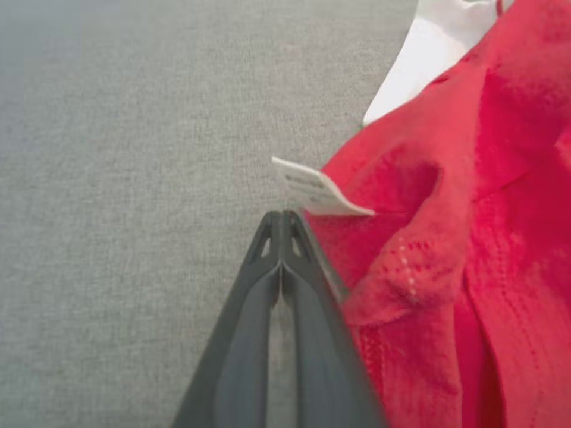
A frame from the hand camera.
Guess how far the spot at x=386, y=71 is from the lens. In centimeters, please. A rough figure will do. 18 centimeters
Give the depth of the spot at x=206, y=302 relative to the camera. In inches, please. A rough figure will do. 5 inches
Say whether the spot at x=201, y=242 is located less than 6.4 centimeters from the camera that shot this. Nope
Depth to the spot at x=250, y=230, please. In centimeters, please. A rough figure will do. 13 centimeters
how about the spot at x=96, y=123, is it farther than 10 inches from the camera Nope
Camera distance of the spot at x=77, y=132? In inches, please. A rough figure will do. 6 inches
